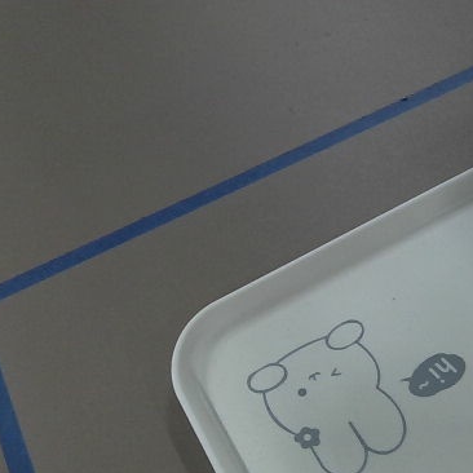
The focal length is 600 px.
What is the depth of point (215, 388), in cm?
27.0
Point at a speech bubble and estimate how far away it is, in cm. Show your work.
Pixel: (440, 371)
Edges: (409, 387), (463, 360)
Size in the image = sqrt((463 - 409)**2 + (387 - 360)**2) = 60 px
Real size ~ 2.8 cm
Distance from the camera = focal length * real size / size in the image = 600 * 2.8 / 60 = 28.0 cm
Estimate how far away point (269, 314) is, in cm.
28.6
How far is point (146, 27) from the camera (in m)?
0.402
